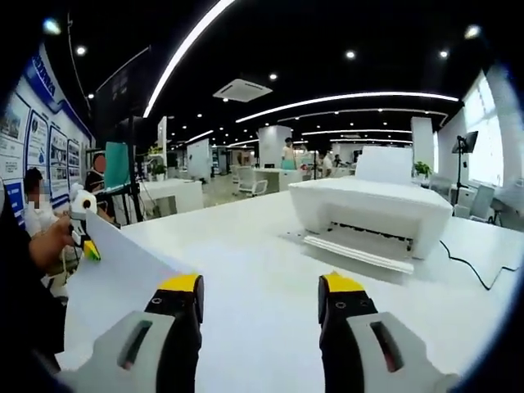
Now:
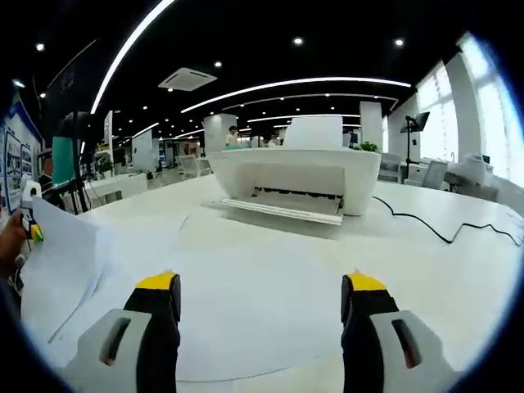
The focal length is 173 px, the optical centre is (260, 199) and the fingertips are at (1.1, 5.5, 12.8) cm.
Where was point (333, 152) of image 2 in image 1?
[412, 202]
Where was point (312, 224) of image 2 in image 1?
[387, 270]
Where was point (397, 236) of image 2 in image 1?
[451, 282]
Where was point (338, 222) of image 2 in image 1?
[411, 271]
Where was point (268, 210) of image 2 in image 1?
[348, 252]
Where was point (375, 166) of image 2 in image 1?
[446, 216]
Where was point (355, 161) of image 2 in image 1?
[432, 213]
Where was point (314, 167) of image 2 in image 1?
[394, 213]
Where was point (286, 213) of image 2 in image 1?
[366, 258]
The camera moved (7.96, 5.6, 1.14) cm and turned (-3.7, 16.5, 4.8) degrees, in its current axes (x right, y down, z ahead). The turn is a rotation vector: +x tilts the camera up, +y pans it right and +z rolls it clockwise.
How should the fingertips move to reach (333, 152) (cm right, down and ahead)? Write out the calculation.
In image 1: (412, 202)
Lens distortion: too large to triangulate
Depth by eye ≈ 28.1 cm
Right of the camera ≈ 13.0 cm
Down from the camera ≈ -8.3 cm
Offset = (right, down, depth) - fingertips = (13.0, -8.3, 28.1) - (1.1, 5.5, 12.8) = (11.9, -13.8, 15.3) cm
Between the fingers? no
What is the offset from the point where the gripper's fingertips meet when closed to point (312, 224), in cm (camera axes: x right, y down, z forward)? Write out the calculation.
In image 1: (387, 270)
Lens distortion: too large to triangulate
Depth by eye ≈ 32.6 cm
Right of the camera ≈ 10.1 cm
Down from the camera ≈ 5.0 cm
Offset = (right, down, depth) - fingertips = (10.1, 5.0, 32.6) - (1.1, 5.5, 12.8) = (9.0, -0.5, 19.8) cm
Between the fingers? no
